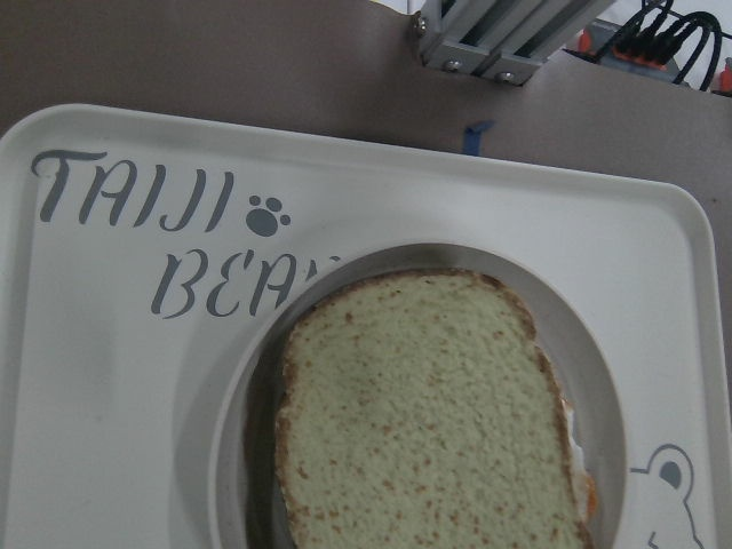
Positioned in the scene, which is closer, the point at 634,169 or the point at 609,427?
the point at 609,427

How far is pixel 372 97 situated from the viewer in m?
0.28

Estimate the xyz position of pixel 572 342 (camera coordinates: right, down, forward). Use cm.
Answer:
(11.1, 3.5, 28.8)

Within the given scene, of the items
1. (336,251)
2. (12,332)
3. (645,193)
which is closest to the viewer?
(12,332)

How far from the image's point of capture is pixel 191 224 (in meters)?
0.24

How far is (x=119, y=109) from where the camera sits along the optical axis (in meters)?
0.23

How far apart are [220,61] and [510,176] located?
0.531 ft

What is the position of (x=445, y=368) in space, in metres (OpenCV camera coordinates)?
(0.031, 0.035, 0.206)

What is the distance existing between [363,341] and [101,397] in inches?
4.24

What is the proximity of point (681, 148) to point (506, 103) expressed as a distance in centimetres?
13.4

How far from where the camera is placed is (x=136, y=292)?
0.22m

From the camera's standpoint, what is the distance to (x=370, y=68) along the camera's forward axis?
0.916 ft

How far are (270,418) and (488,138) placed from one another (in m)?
0.19

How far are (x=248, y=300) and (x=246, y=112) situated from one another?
0.295 feet

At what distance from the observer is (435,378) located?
0.20m

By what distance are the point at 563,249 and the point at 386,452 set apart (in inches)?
6.58

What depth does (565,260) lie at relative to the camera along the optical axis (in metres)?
0.30

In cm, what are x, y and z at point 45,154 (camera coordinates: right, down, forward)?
(-13.4, -5.1, 22.1)

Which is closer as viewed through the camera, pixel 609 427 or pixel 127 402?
pixel 127 402

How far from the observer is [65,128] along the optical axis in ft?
0.73

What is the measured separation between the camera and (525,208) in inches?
11.72

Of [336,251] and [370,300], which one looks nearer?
[370,300]

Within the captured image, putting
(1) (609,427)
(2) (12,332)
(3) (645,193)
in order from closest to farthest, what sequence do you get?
(2) (12,332) < (1) (609,427) < (3) (645,193)
